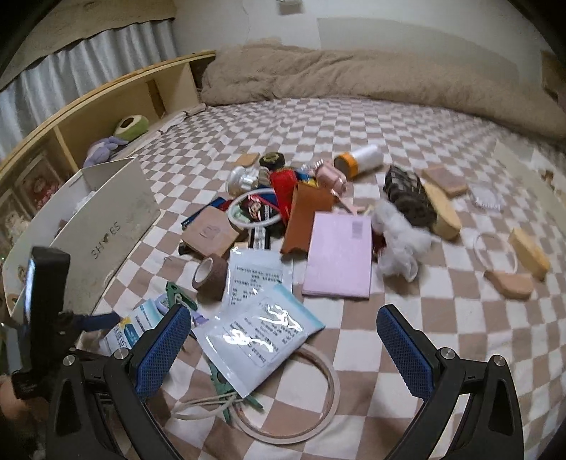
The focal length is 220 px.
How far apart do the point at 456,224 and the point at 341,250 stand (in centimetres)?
15.0

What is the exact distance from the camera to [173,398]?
0.14 m

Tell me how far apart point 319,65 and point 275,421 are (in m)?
1.06

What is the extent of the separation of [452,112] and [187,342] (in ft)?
3.30

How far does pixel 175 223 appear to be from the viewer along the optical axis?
1.080 feet

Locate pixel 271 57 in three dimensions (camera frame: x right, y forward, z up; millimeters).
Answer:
(-52, 746, 757)

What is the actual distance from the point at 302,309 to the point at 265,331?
0.131 ft

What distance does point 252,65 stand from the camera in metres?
0.77

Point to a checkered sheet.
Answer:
(410, 316)

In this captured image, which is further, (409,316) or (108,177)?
(108,177)

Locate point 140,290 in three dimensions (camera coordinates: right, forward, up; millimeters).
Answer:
(-185, 235, -76)

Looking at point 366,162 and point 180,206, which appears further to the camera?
point 180,206

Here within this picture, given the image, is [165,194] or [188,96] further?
[188,96]

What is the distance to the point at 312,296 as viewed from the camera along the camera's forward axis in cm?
20.3

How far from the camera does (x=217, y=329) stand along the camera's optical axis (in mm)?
161

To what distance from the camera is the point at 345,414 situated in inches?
4.55

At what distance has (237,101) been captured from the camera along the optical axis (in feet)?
2.74

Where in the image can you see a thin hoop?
[301,401]

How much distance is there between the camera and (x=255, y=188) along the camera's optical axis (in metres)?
0.34
